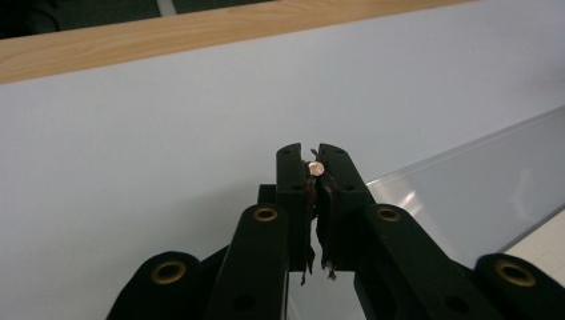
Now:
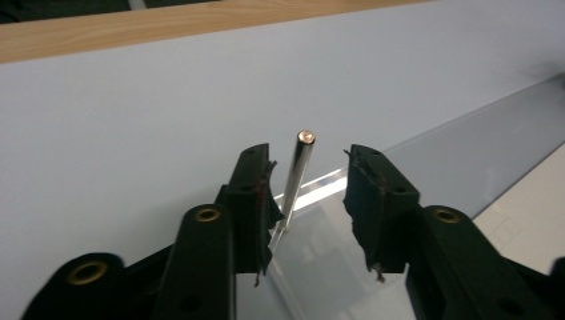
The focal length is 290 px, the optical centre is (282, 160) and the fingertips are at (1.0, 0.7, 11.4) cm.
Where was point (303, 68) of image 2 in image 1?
[323, 77]
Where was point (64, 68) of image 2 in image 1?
[81, 84]
